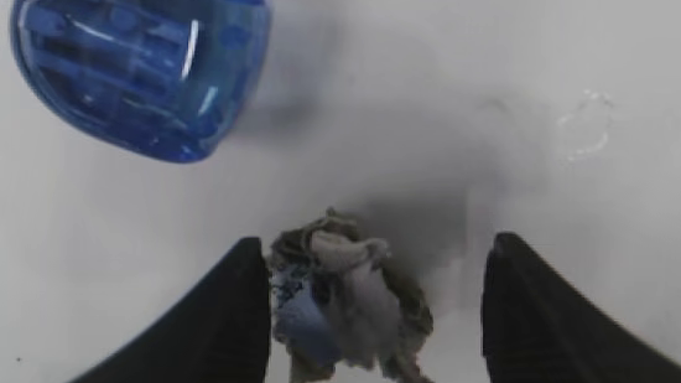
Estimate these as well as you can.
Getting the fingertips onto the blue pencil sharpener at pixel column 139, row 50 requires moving forty-two millimetres to the left, forty millimetres up and eight millimetres forward.
